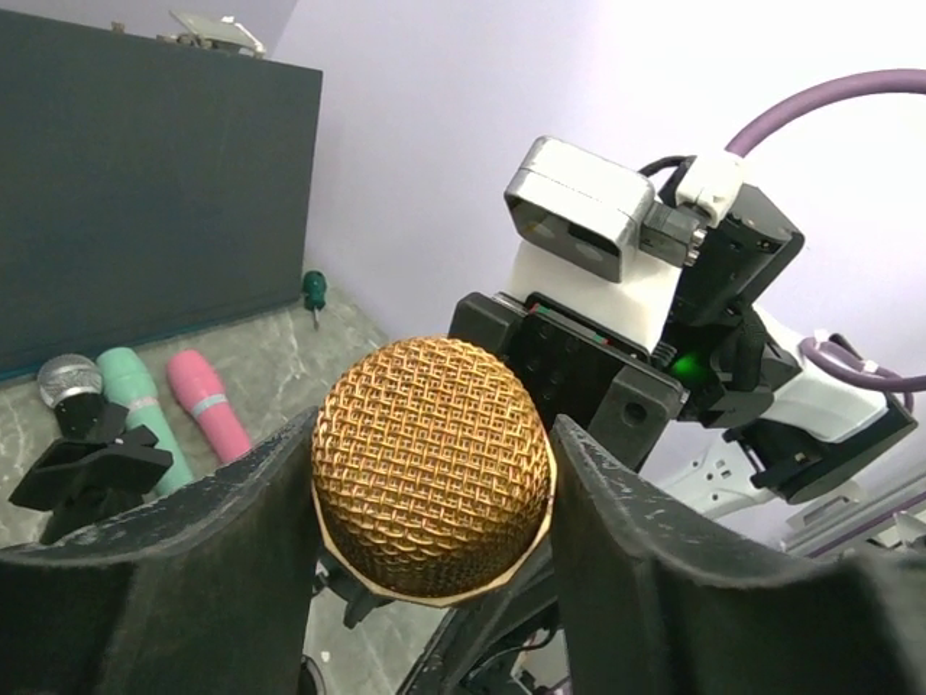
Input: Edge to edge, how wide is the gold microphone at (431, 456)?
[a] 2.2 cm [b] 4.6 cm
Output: b
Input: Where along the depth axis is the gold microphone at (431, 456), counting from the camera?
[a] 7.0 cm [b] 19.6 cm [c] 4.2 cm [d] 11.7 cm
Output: d
